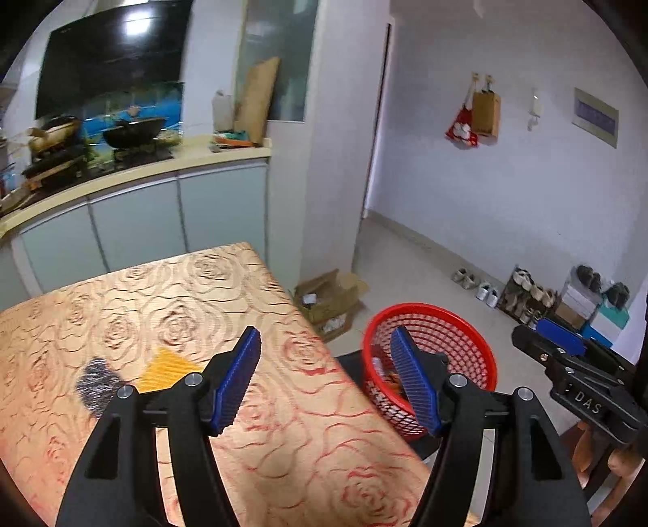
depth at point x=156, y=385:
191 mm
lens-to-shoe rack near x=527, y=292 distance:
1260 mm
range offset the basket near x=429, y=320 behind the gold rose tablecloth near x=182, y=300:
64 mm
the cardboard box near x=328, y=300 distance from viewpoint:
1047 mm
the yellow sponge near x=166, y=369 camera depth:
208 mm
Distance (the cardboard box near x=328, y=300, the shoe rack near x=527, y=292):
1359 mm
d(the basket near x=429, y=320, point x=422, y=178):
1857 mm
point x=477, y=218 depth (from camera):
1627 mm
